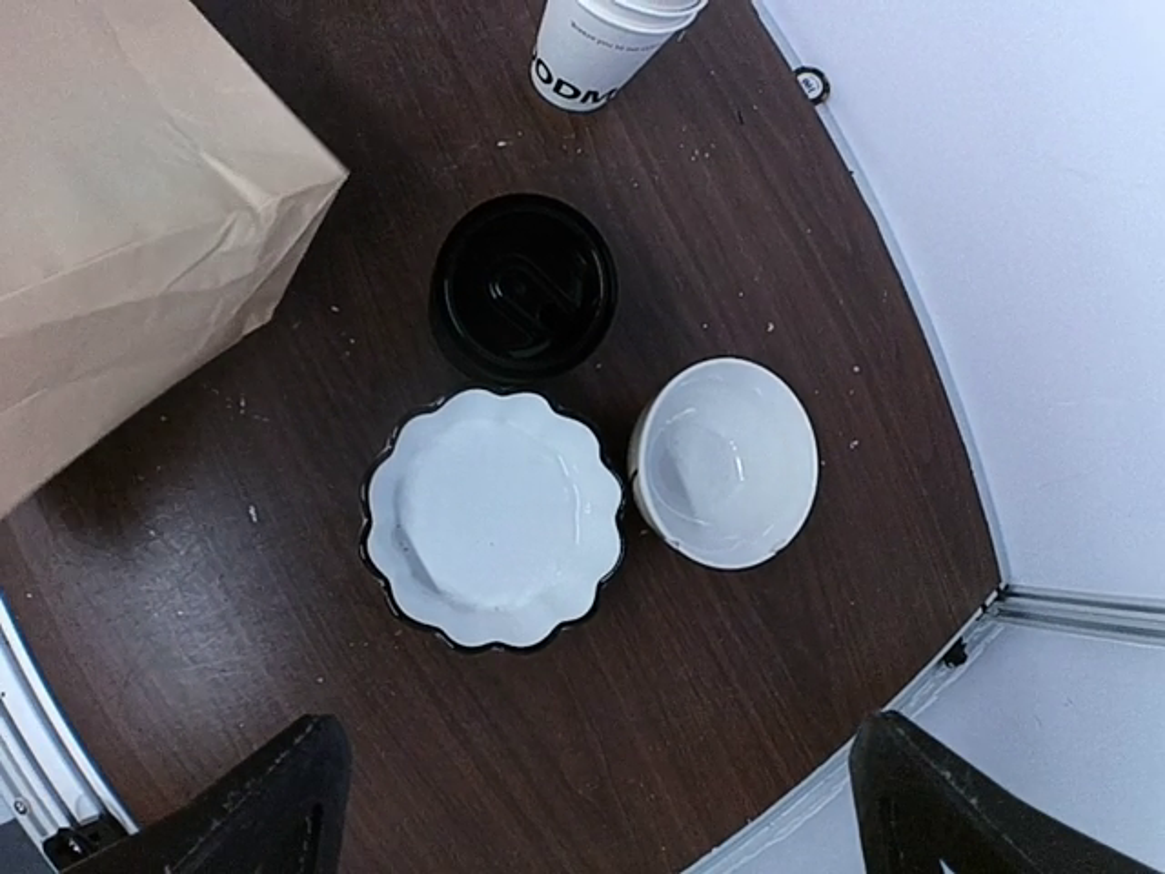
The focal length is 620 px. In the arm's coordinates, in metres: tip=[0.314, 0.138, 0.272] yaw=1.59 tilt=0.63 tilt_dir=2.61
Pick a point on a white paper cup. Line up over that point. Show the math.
White paper cup: at (592, 44)
Going straight down, the gripper lands at: (438, 581)
Offset right in the image: about 0.067 m
Offset up in the image: about 0.299 m
Image right, in the arm's axes = (cos(yaw), sin(yaw)) = (cos(1.59), sin(1.59)) = (-0.019, 1.000)
Image up, in the arm's axes = (-sin(yaw), cos(yaw)) = (-1.000, -0.019)
Move = offset right * image right + offset up * image up = 0.067 * (-0.019, 1.000) + 0.299 * (-1.000, -0.019) = (-0.300, 0.061) m
Goal = tip + move = (0.314, 0.138) + (-0.300, 0.061) = (0.014, 0.199) m
Distance to move = sqrt((-0.300)^2 + 0.061^2) = 0.306 m
Lined up before the move (within 0.02 m)? 0.306 >= 0.02, so no
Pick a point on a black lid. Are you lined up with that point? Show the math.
Black lid: at (523, 274)
Going straight down, the gripper lands at: (438, 581)
Offset right in the image: about 0.034 m
Offset up in the image: about 0.155 m
Image right, in the arm's axes = (cos(yaw), sin(yaw)) = (cos(1.59), sin(1.59)) = (-0.019, 1.000)
Image up, in the arm's axes = (-sin(yaw), cos(yaw)) = (-1.000, -0.019)
Move = offset right * image right + offset up * image up = 0.034 * (-0.019, 1.000) + 0.155 * (-1.000, -0.019) = (-0.156, 0.031) m
Goal = tip + move = (0.314, 0.138) + (-0.156, 0.031) = (0.158, 0.169) m
Distance to move = sqrt((-0.156)^2 + 0.031^2) = 0.159 m
Lined up (within 0.02 m)? 0.159 >= 0.02, so no
